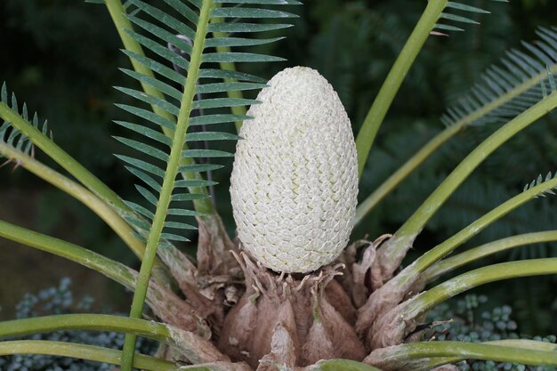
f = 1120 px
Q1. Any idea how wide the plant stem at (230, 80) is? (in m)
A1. Around 0.02 m.

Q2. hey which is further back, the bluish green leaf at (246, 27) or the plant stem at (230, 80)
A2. The plant stem.

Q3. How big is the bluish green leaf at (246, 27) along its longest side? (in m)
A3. Around 0.09 m.

